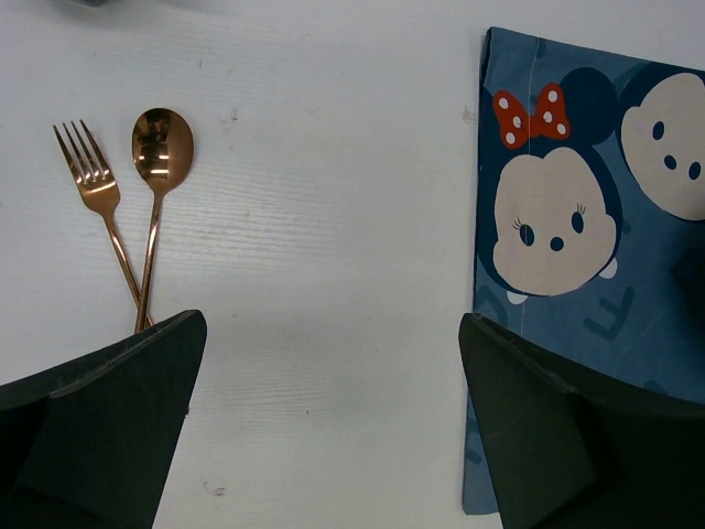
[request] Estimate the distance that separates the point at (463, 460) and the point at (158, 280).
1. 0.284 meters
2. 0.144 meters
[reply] 1.
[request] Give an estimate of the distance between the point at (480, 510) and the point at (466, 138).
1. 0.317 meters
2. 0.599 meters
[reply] 1.
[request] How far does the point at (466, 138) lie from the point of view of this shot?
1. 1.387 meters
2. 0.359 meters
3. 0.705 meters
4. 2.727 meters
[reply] 2.
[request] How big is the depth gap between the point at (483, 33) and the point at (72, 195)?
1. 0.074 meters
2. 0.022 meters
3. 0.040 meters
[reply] 1.
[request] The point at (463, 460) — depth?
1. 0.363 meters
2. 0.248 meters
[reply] 1.
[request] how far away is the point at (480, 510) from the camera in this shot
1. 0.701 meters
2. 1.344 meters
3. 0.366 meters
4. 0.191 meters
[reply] 3.
